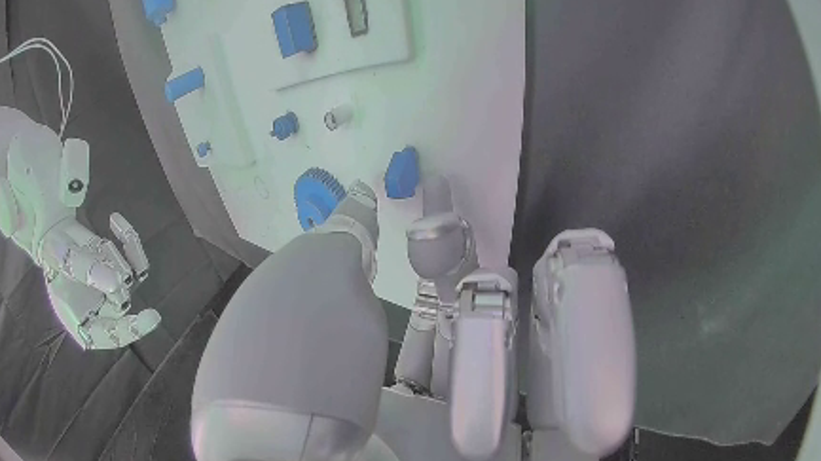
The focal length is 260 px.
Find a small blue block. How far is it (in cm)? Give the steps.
Position in the image: (294, 25)
Endpoints: (289, 4), (300, 52)
Size in the image = √((300 - 289)² + (52 - 4)²) = 49 px
Actual size ≈ 2.3 cm
Distance = focal length × actual size / size in the image = 260 × 2.3 / 49 = 12.2 cm
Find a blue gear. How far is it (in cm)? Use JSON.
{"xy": [315, 194], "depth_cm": 18.5}
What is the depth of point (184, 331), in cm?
89.4
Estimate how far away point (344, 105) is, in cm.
14.7
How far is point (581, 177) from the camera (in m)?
0.106
